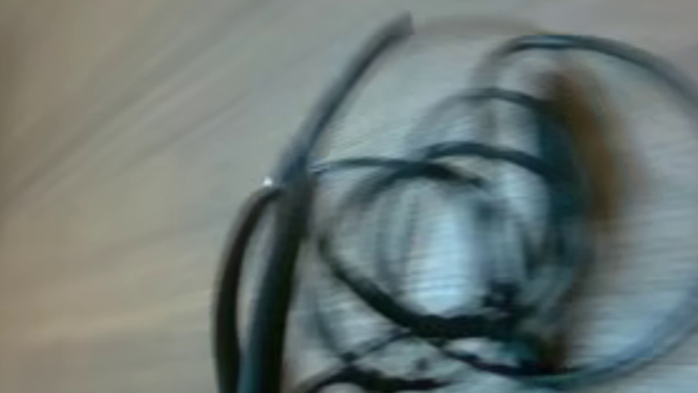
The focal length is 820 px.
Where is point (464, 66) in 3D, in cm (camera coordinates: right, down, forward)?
(3.8, -4.3, 27.8)

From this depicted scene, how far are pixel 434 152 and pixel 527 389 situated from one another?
0.083 meters

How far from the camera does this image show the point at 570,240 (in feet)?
0.787

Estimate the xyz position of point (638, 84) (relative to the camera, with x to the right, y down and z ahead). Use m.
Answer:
(0.077, -0.030, 0.230)

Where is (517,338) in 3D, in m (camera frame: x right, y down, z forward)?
(0.048, 0.042, 0.250)

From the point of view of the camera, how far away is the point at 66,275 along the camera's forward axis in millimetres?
516

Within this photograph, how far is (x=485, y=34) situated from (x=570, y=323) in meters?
0.096

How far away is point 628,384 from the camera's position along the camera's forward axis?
22.2 cm

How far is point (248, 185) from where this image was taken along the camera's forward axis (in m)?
0.367

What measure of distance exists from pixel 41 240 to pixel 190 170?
0.210 m

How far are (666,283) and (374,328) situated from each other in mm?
108

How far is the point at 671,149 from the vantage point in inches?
8.69

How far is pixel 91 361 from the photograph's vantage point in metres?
0.469

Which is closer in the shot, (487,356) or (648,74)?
(648,74)

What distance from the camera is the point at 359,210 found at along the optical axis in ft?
1.012

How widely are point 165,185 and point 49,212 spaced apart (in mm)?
171

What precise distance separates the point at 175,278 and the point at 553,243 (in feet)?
0.723

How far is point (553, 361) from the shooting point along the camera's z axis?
24.0cm

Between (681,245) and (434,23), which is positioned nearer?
(681,245)

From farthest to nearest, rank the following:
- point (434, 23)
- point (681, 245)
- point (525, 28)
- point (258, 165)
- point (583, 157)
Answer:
point (258, 165)
point (434, 23)
point (525, 28)
point (583, 157)
point (681, 245)

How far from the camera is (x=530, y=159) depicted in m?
0.253

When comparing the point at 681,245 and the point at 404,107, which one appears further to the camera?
the point at 404,107

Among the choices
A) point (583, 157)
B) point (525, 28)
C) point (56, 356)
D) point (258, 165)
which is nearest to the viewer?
point (583, 157)
